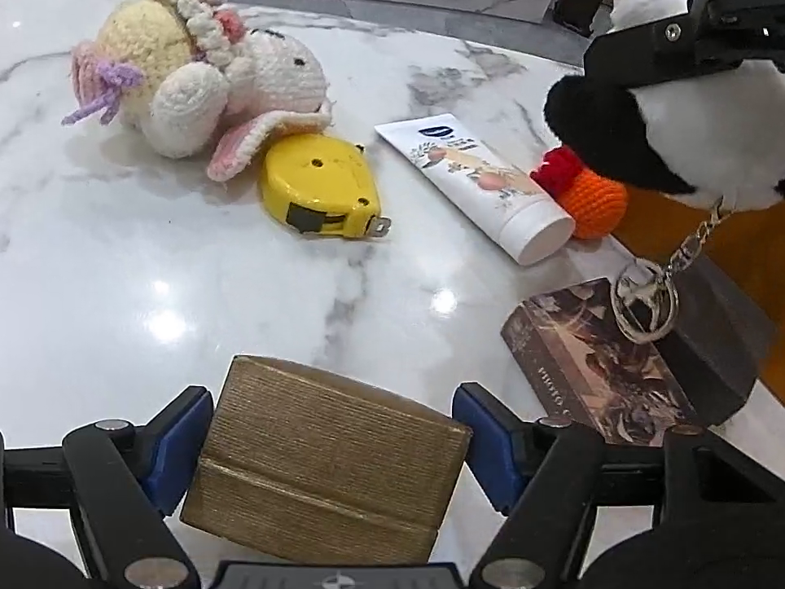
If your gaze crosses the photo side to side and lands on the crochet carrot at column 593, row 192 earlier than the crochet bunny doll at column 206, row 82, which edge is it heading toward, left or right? left
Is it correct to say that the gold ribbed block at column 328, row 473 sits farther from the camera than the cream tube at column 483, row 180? no
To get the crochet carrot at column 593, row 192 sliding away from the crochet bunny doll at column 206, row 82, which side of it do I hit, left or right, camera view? left
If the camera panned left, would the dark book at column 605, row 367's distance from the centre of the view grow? yes
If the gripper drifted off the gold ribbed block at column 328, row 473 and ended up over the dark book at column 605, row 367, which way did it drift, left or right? right
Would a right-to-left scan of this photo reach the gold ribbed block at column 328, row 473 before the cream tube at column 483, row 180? no
